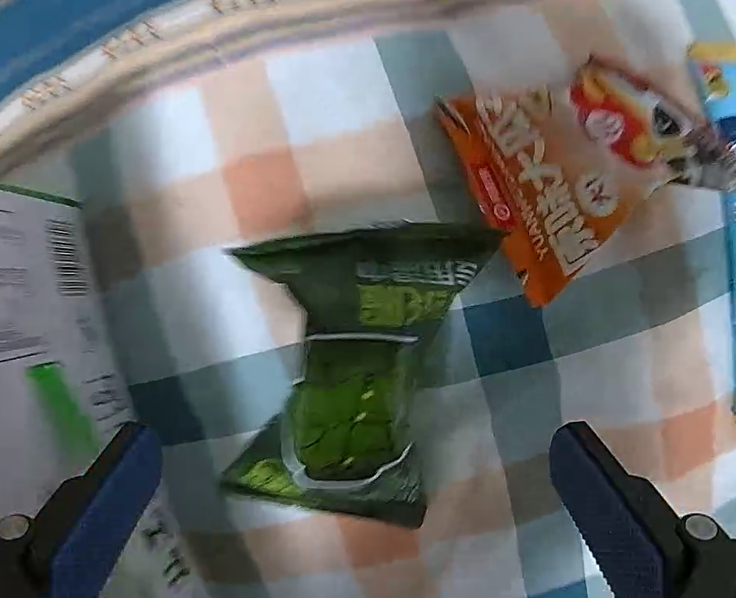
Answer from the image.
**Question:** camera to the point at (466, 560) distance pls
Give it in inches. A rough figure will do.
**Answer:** About 7 inches

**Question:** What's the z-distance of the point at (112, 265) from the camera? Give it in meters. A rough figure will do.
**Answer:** About 0.17 meters

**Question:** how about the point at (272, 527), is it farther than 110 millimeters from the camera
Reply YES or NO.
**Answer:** YES

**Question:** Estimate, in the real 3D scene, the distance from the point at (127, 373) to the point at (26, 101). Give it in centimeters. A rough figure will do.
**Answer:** About 13 centimeters

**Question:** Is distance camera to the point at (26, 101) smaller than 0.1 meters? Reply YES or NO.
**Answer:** NO

